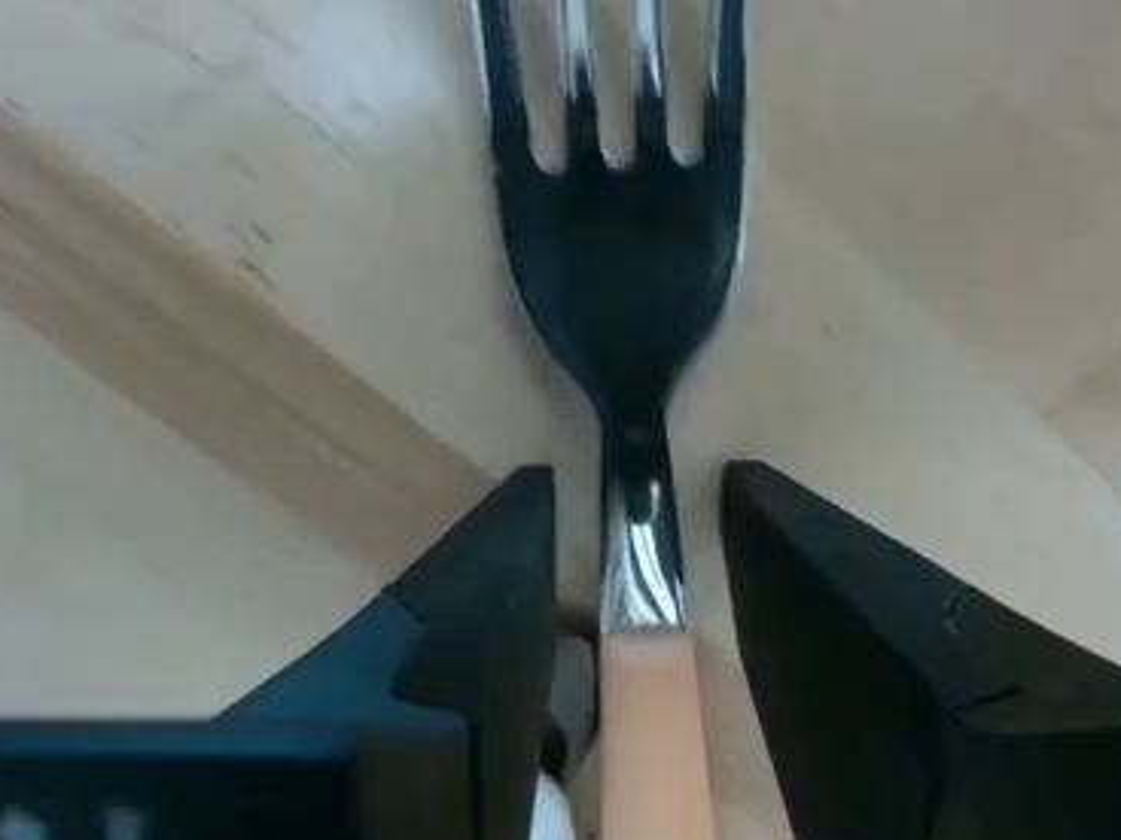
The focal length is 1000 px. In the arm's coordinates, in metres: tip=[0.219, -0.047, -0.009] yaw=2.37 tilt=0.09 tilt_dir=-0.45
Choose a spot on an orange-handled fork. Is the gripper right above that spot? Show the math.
Orange-handled fork: pixel (607, 181)
Spot straight below the gripper: (667, 522)
Offset right in the picture ≈ -0.007 m
Offset up in the picture ≈ 0.038 m
Picture right, in the arm's axes = (cos(yaw), sin(yaw)) = (cos(2.37), sin(2.37)) = (-0.717, 0.697)
Picture up, in the arm's axes = (-sin(yaw), cos(yaw)) = (-0.697, -0.717)
Move = offset right × picture right + offset up × picture up = -0.007 × (-0.717, 0.697) + 0.038 × (-0.697, -0.717) = (-0.021, -0.032) m
Target = tip + move = (0.219, -0.047) + (-0.021, -0.032) = (0.198, -0.079) m
Length of the move = √((-0.021)² + (-0.032)²) = 0.038 m
Lined up (within 0.02 m)? 0.038 ≥ 0.02, so no
